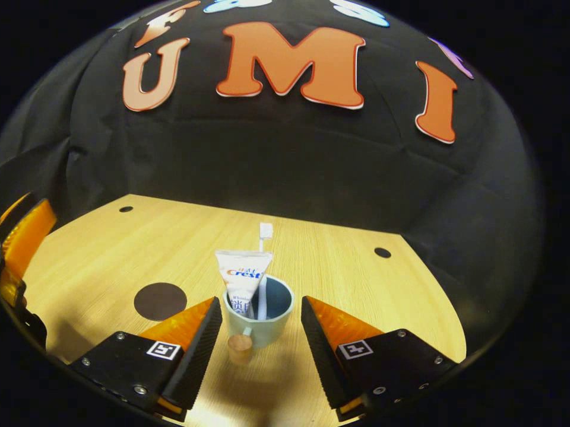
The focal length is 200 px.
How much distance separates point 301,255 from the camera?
40.6 centimetres

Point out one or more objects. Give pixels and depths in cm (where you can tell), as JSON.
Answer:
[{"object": "cup", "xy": [258, 323]}, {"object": "wooden desk", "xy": [352, 284], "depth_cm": 32.5}]

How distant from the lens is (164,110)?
1.397 feet

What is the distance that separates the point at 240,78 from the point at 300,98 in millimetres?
168

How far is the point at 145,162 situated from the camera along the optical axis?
0.532m

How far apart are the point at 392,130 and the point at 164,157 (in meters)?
0.692

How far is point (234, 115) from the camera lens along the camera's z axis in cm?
43.4

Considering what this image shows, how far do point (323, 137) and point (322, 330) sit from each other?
1.529 feet

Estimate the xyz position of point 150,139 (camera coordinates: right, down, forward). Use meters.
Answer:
(-0.441, -0.297, 0.481)

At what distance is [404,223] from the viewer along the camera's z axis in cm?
54.7

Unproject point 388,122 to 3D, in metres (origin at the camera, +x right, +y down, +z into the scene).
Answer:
(0.275, -0.263, 0.383)

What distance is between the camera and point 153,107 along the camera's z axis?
0.413 meters

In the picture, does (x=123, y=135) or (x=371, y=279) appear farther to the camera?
(x=123, y=135)

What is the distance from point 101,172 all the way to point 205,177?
0.456 m

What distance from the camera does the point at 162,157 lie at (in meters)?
0.524

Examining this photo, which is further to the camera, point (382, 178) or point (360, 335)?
point (382, 178)

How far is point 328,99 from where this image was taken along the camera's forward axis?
377 mm

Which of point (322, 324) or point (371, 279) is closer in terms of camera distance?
point (322, 324)
